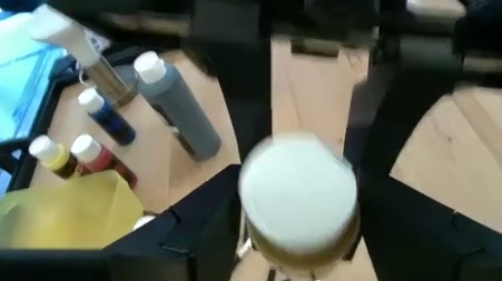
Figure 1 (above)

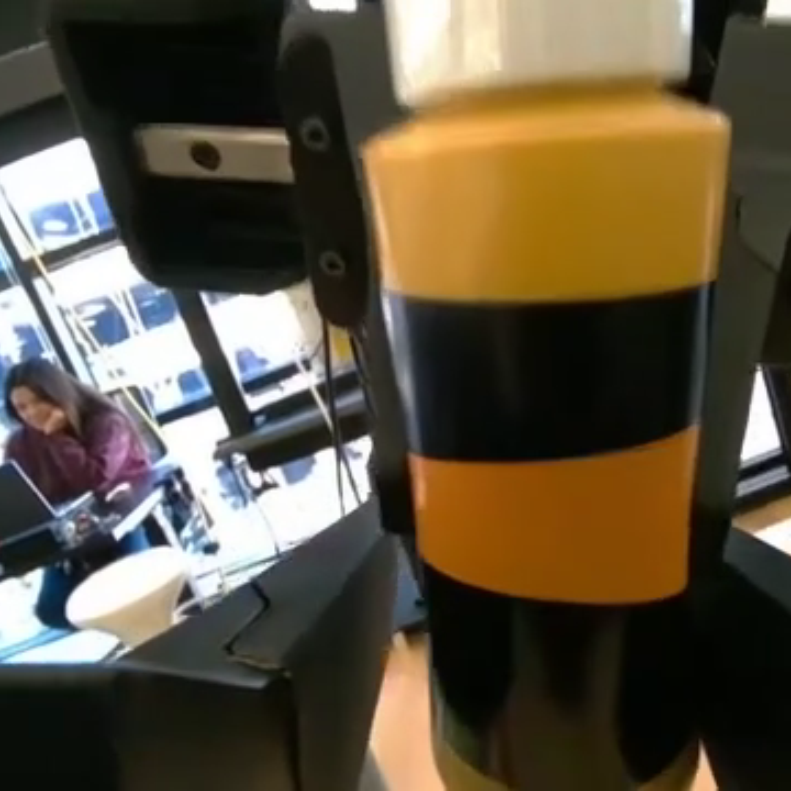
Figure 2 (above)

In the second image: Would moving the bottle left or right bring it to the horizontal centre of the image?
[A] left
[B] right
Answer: A
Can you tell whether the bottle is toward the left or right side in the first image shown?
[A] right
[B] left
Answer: B
